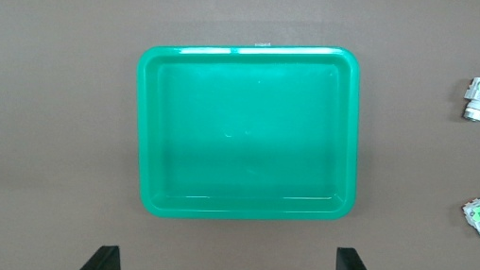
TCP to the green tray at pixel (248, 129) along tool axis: 0.424m
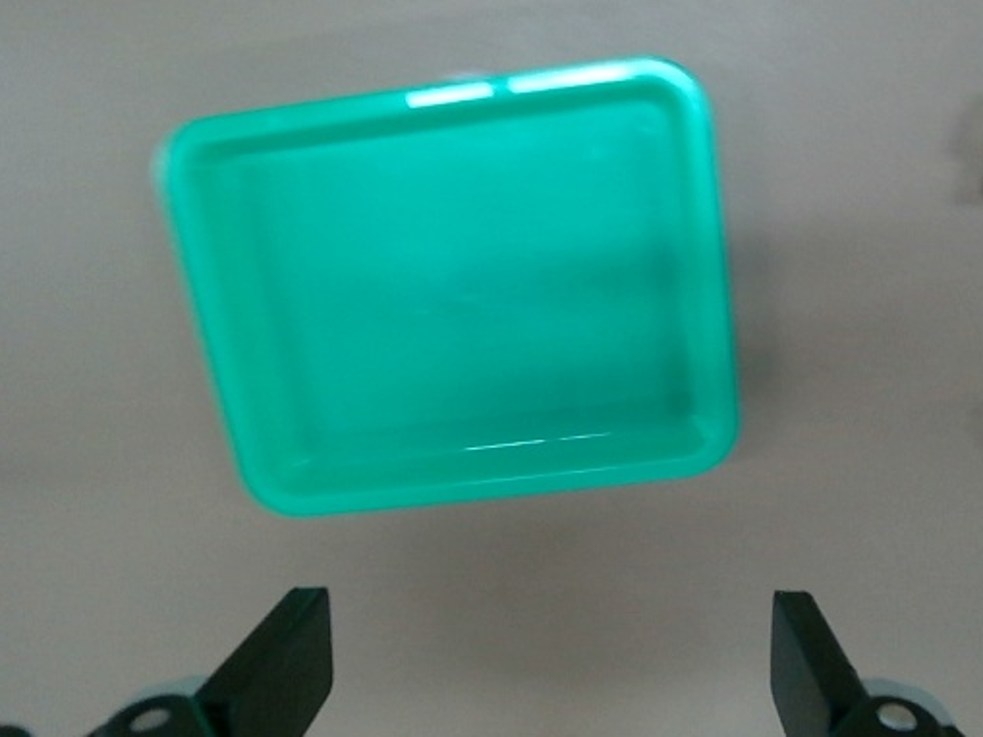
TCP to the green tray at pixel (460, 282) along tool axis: 0.335m
